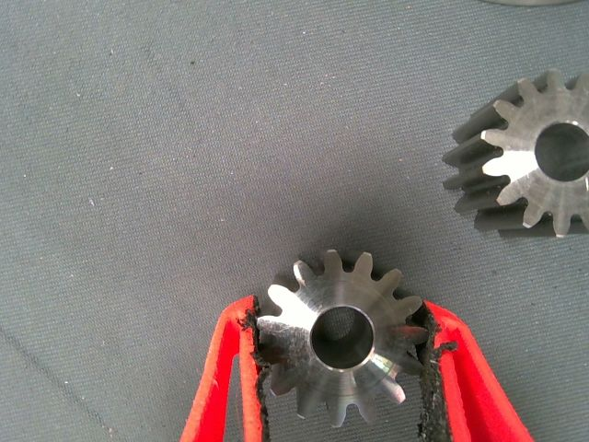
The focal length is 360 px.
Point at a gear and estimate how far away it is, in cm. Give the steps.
Pixel: (342, 340)
Edge pixels: (326, 253), (361, 414)
Span in pixels = √((361 − 326)² + (414 − 253)²) = 165 px
Actual span ≈ 3.9 cm
Depth = focal length × actual span / span in pixels = 360 × 3.9 / 165 = 8.5 cm
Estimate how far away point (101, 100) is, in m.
0.112
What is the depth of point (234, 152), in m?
0.112
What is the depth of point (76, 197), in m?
0.111
